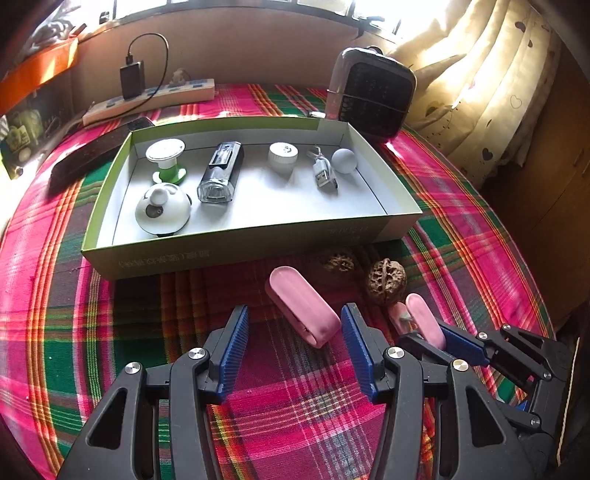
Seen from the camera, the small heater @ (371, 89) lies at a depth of 22.4 cm.
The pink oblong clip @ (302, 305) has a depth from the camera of 11.3 cm.
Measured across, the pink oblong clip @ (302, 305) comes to 2.1 cm.
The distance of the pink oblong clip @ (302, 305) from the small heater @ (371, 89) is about 27.5 cm.
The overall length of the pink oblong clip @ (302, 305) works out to 4.7 cm.
